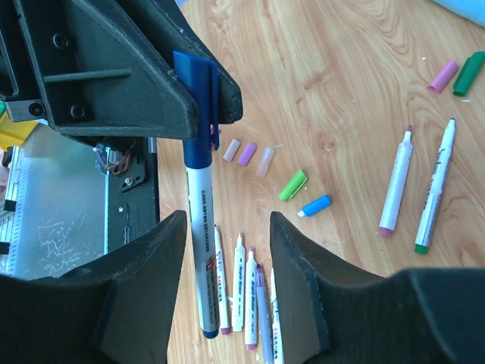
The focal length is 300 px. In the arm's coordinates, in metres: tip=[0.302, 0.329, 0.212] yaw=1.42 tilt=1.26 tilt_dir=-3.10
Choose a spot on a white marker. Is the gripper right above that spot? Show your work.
White marker: pixel (405, 149)
Where the gripper would land: (227, 218)
Error right in the picture: about 0.086 m
Error up in the picture: about 0.091 m
Picture right, in the arm's axes = (cos(yaw), sin(yaw)) = (cos(1.42), sin(1.42)) = (0.150, 0.989)
Picture up, in the arm's axes = (-sin(yaw), cos(yaw)) = (-0.989, 0.150)
Move = error right * picture right + error up * picture up = 0.086 * (0.150, 0.989) + 0.091 * (-0.989, 0.150) = (-0.077, 0.099) m
New position = tip + move = (0.302, 0.329) + (-0.077, 0.099) = (0.225, 0.428) m
Distance to move = sqrt((-0.077)^2 + 0.099^2) = 0.125 m
Lined up (within 0.02 m)? 0.125 >= 0.02, so no
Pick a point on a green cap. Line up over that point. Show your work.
Green cap: pixel (298, 180)
Where the gripper would land: (227, 218)
Error right in the picture: about -0.024 m (as if seen from straight overhead; perspective puts the point's pixel right of the landing spot)
Error up in the picture: about 0.081 m
Picture right, in the arm's axes = (cos(yaw), sin(yaw)) = (cos(1.42), sin(1.42)) = (0.150, 0.989)
Picture up, in the arm's axes = (-sin(yaw), cos(yaw)) = (-0.989, 0.150)
Move = error right * picture right + error up * picture up = -0.024 * (0.150, 0.989) + 0.081 * (-0.989, 0.150) = (-0.084, -0.012) m
New position = tip + move = (0.302, 0.329) + (-0.084, -0.012) = (0.218, 0.317) m
Distance to move = sqrt((-0.084)^2 + (-0.012)^2) = 0.085 m
Lined up already (within 0.02 m)? 0.085 >= 0.02, so no
